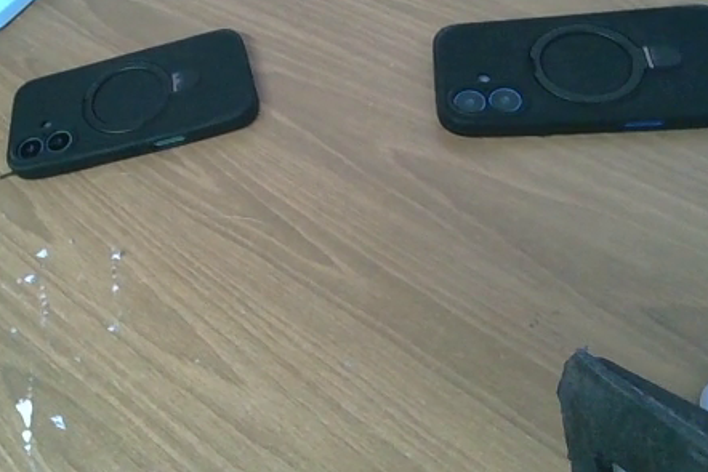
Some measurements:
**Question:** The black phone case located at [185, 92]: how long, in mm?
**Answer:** 151mm, roughly.

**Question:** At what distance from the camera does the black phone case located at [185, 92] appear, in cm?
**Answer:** Looks like 37.0cm.

